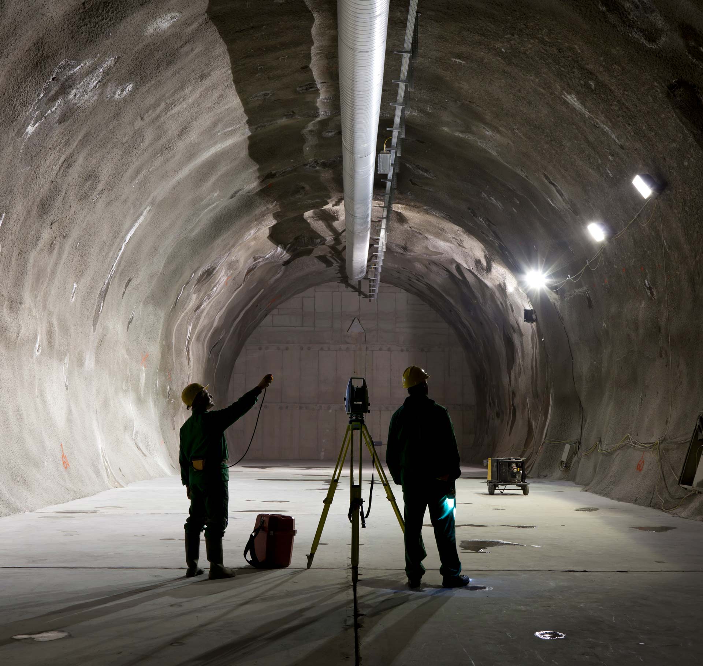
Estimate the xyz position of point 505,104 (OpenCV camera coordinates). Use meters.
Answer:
(1.95, -2.88, 10.34)

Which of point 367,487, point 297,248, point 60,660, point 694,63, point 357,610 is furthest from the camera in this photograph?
point 297,248

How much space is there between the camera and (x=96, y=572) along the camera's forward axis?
5.67 metres

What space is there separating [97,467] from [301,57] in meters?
7.10

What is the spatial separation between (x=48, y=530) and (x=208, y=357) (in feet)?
46.1

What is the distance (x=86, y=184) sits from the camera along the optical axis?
32.8ft

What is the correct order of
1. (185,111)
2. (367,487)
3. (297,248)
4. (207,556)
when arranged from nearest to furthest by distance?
(207,556) < (185,111) < (367,487) < (297,248)

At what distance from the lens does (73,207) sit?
10148mm

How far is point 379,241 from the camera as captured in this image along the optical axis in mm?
18375

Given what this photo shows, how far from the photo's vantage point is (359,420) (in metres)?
5.77

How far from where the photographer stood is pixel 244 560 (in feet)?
20.7

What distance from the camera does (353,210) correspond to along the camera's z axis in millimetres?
14062

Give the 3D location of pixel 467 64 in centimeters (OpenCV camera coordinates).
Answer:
(136, -316, 965)

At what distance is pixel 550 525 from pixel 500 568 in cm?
280

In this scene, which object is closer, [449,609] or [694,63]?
[449,609]

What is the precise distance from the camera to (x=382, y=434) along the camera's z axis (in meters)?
26.7

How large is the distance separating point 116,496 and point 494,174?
7.54 m

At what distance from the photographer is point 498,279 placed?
18.4 meters

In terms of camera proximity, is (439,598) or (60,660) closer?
(60,660)

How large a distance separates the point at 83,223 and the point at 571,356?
31.6 ft

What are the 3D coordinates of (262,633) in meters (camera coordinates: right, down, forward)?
(-0.43, 1.45, 3.96)

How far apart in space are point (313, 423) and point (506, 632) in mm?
22931

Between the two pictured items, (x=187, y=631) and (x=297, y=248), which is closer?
(x=187, y=631)
